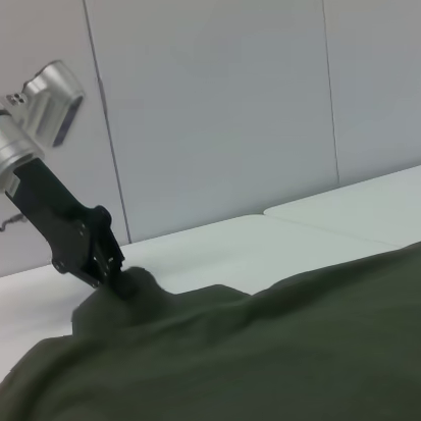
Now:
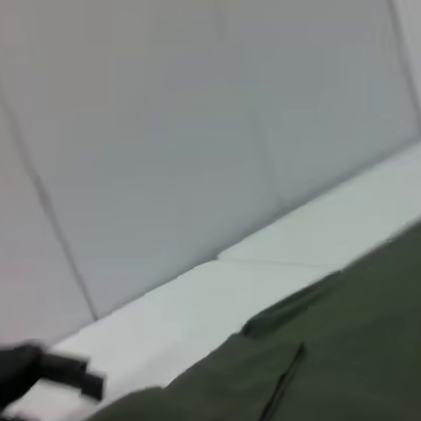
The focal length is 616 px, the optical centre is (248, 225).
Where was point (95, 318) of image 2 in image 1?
[130, 241]
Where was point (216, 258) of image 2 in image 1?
[262, 213]
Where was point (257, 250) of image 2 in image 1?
[306, 214]
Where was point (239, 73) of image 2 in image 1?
[329, 30]
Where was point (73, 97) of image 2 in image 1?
[159, 12]
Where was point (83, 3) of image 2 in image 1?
out of view
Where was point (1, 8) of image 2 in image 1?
out of view
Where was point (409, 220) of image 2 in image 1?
out of view
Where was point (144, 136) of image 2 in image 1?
[219, 70]
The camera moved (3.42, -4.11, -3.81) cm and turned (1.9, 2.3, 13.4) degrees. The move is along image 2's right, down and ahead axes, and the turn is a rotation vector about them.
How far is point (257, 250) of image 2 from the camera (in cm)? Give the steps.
Match in image 1: (306, 214)
Lens distortion: small
With the camera's turn undone = (306, 214) rotated by (-1.9, -2.3, -13.4) degrees = (280, 224)
Disparity in y = 224 - 250 = -26 px
Pixels from centre = 224 - 225 = -1 px
Depth = (focal length * move down - pixels from centre * move ahead) / disparity = (616 * (-4.11) - (-1) * (-3.81)) / (-26) = (-2531.76 - 3.81) / (-26) = -2535.57 / (-26) = 97.5 cm
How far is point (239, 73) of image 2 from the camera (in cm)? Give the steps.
Match in image 1: (329, 30)
Lens distortion: small
With the camera's turn undone = (329, 30) rotated by (-1.9, -2.3, -13.4) degrees = (259, 42)
Disparity in y = 42 - 73 = -31 px
Pixels from centre = 42 - 225 = -183 px
Depth = (focal length * move down - pixels from centre * move ahead) / disparity = (616 * (-4.11) - (-183) * (-3.81)) / (-31) = (-2531.76 - 697.23) / (-31) = -3228.99 / (-31) = 104.2 cm
